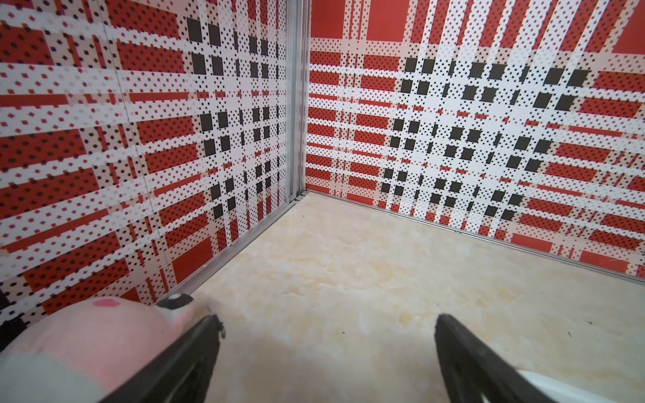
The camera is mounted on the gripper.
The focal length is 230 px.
Prompt: How far must the fingertips go to be at the pink plush toy at [81, 351]?
Response: 15.4 cm.

